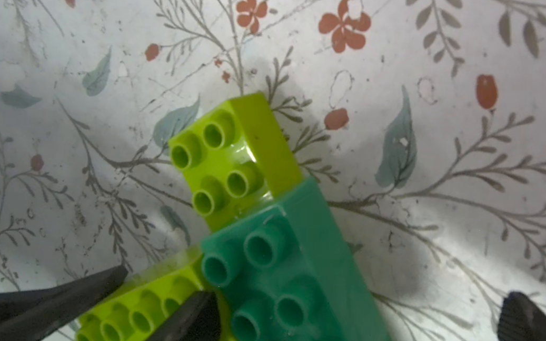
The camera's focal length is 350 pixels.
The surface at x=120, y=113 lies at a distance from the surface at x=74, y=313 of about 74 millimetres.
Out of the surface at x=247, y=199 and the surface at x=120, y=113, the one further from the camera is the surface at x=120, y=113.
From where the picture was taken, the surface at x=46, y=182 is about 218 millimetres away.
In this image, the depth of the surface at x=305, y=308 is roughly 94 millimetres.
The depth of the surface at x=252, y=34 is 128 millimetres.
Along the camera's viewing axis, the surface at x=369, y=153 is 116 millimetres out.
